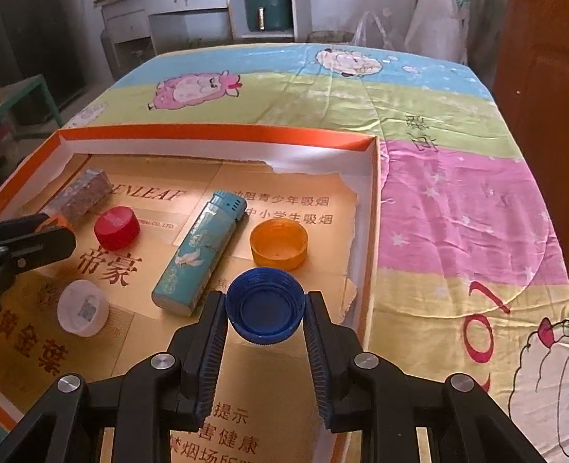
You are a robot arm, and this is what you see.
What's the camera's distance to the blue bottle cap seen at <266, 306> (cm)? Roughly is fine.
Roughly 12 centimetres from the viewpoint.

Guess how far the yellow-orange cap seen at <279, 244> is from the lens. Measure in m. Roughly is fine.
About 0.17 metres from the camera.

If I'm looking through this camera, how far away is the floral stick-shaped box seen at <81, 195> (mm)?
That's 202 millimetres.

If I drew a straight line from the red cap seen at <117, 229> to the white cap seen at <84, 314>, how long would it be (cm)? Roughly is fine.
I'd say 6 centimetres.

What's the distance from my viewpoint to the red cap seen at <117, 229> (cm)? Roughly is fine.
Somewhere near 18 centimetres.

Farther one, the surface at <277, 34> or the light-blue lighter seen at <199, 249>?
Looks like the surface at <277, 34>.

